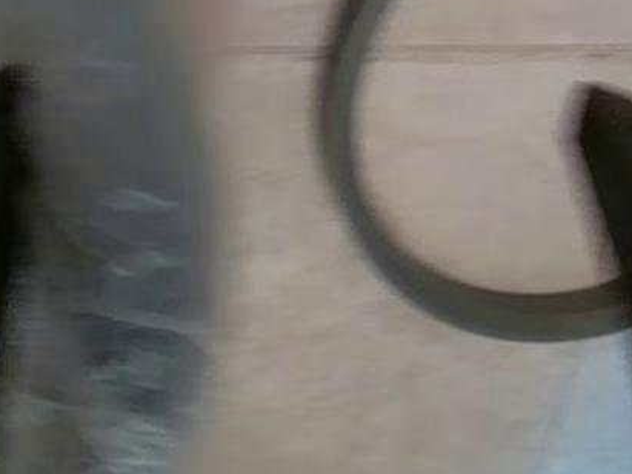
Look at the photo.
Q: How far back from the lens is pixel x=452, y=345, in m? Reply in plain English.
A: Looking through the camera, pixel x=452, y=345 is about 0.52 meters away.
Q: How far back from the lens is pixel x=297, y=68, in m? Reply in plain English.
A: Looking through the camera, pixel x=297, y=68 is about 0.41 meters away.
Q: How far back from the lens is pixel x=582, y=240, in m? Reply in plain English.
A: Looking through the camera, pixel x=582, y=240 is about 0.49 meters away.
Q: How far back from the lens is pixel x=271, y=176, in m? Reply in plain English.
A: Looking through the camera, pixel x=271, y=176 is about 0.44 meters away.
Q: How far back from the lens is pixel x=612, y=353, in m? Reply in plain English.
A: Looking through the camera, pixel x=612, y=353 is about 0.54 meters away.
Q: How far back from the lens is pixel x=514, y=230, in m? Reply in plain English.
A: Looking through the camera, pixel x=514, y=230 is about 0.48 meters away.
